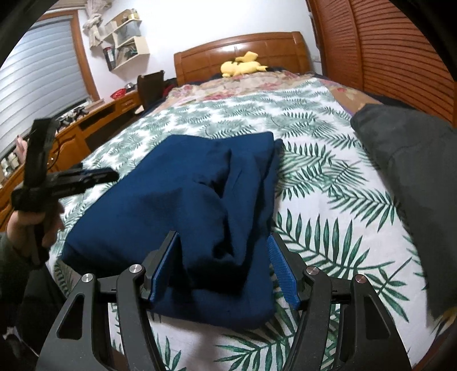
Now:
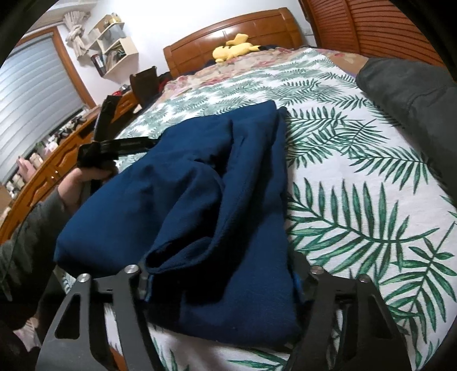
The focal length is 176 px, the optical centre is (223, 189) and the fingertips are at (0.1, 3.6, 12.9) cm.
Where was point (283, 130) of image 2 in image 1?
[276, 163]
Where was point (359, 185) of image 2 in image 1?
[331, 220]
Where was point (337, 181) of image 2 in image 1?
[314, 214]
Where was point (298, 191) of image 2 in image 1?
[280, 219]
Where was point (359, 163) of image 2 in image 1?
[336, 201]
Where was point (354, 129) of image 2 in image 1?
[339, 169]
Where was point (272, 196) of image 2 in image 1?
[261, 222]
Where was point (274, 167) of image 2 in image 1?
[262, 199]
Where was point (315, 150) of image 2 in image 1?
[301, 185]
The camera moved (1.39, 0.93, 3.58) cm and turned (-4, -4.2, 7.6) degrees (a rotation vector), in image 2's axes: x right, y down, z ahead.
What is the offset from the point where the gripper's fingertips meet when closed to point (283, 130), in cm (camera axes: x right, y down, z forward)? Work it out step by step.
Match in image 1: (276, 163)
Lens distortion: too large to triangulate
Depth by eye ≈ 19.0 cm
Right of the camera ≈ 7.1 cm
Down from the camera ≈ -7.0 cm
From the fingertips = (right, down, depth) − fingertips = (7.1, -7.0, 19.0) − (0.1, 3.6, 12.9) = (7.0, -10.6, 6.1) cm
Between the fingers? no
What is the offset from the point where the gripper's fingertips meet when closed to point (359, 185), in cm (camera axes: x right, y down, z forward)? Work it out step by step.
Match in image 1: (331, 220)
Lens distortion: too large to triangulate
Depth by eye ≈ 12.0 cm
Right of the camera ≈ 11.9 cm
Down from the camera ≈ -0.4 cm
From the fingertips = (right, down, depth) − fingertips = (11.9, -0.4, 12.0) − (0.1, 3.6, 12.9) = (11.8, -4.0, -0.9) cm
Between the fingers? no
